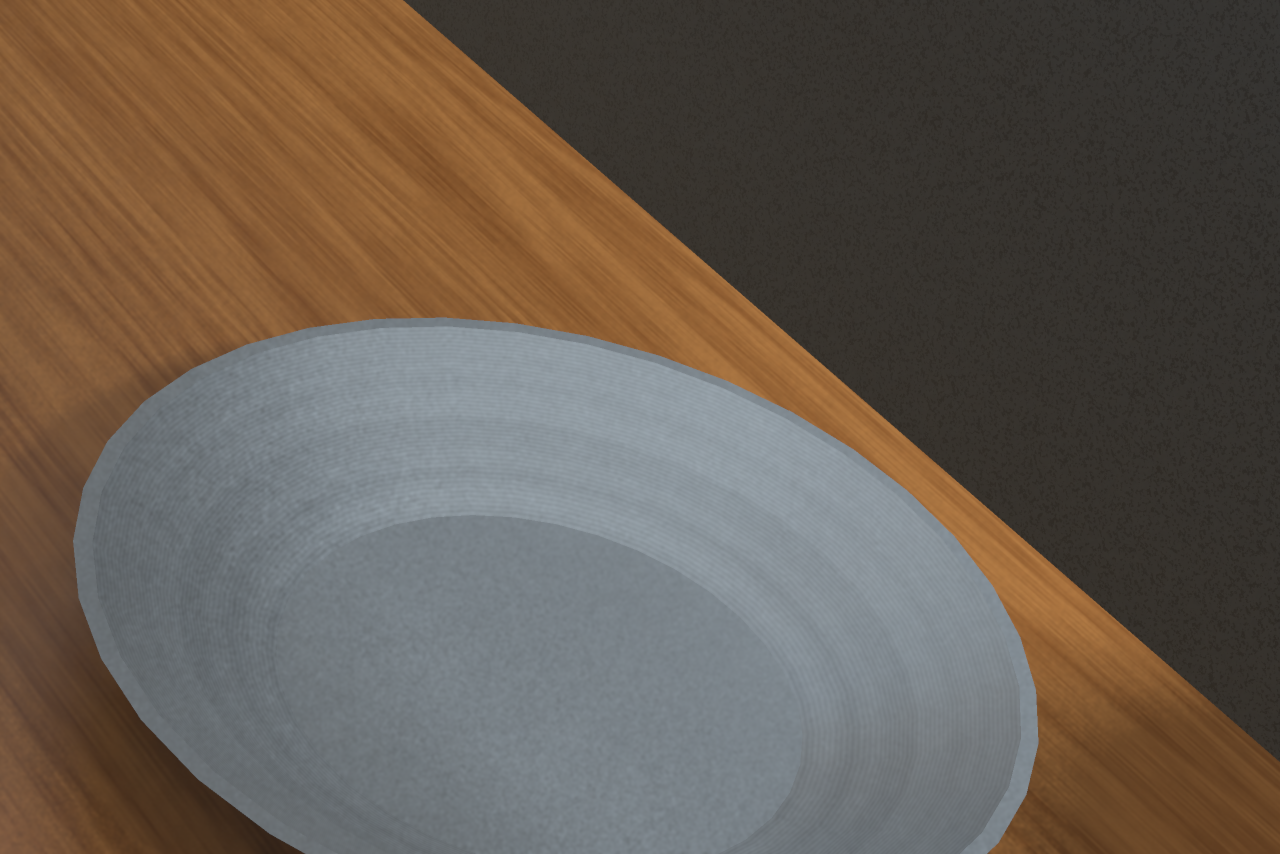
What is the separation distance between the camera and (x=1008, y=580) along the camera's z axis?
0.501m

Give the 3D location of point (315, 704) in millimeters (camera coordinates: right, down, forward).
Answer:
(-53, 45, 414)

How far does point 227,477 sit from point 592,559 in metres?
0.069

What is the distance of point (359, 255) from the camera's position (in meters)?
0.541

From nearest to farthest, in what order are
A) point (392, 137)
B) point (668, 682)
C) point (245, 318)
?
point (668, 682) → point (245, 318) → point (392, 137)

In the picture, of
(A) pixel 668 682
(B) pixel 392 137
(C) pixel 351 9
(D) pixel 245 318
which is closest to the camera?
(A) pixel 668 682

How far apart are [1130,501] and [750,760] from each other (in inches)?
17.21

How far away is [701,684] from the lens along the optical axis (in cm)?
44.4

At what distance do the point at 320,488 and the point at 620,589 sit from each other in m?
0.057

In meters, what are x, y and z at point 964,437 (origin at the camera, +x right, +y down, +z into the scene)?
(0.114, 0.004, 0.896)

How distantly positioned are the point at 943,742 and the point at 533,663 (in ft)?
0.233

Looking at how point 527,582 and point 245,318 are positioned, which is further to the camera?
point 245,318

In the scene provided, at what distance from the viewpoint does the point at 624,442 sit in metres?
0.482

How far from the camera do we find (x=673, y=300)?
0.558 m

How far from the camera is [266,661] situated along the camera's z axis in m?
0.418

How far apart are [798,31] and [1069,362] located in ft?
0.545

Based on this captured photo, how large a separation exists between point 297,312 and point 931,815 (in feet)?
0.592

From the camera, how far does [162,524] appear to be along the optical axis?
42.2 centimetres

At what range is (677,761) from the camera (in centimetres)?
42.5

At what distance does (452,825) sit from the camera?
399 millimetres

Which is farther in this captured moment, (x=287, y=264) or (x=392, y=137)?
(x=392, y=137)

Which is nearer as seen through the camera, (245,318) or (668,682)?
(668,682)

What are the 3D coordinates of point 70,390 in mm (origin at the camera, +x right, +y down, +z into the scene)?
(-106, -7, 475)
